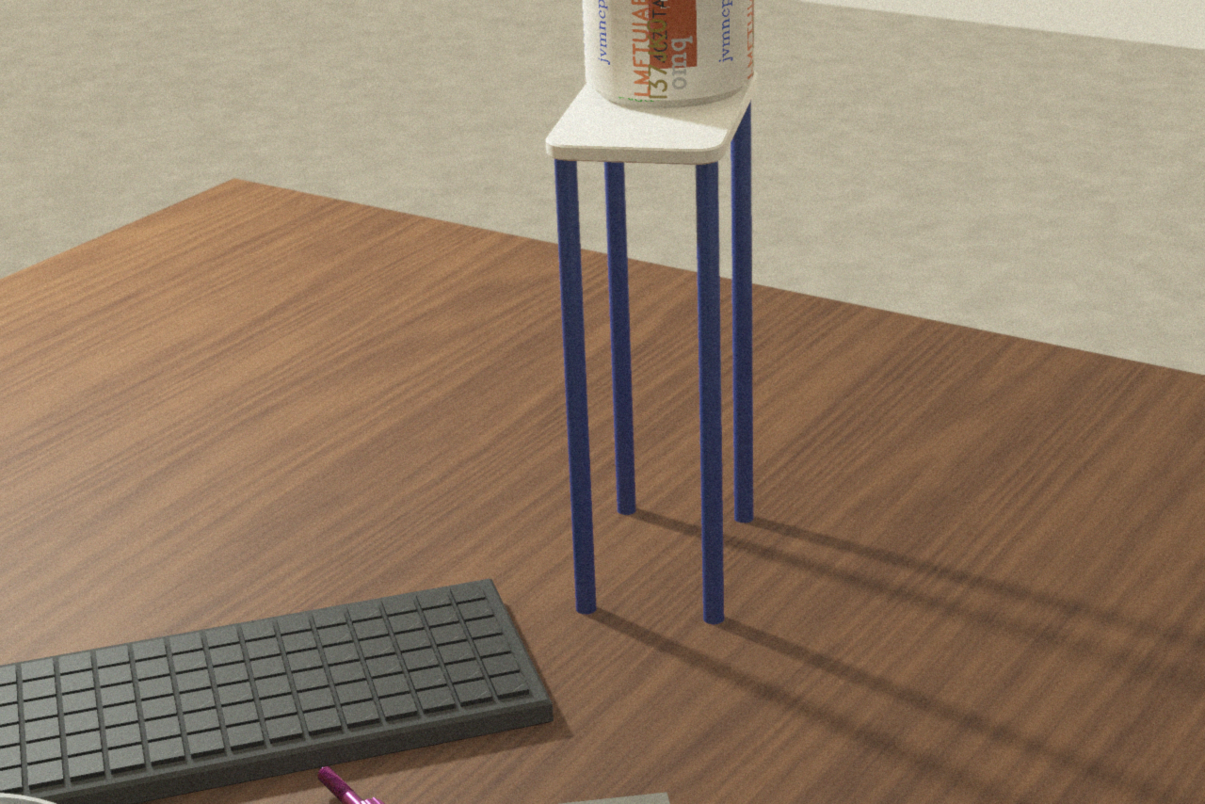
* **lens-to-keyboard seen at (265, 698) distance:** 1.019 meters
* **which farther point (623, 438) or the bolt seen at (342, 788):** point (623, 438)
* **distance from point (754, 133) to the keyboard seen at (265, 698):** 3.602 meters
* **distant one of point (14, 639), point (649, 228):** point (649, 228)
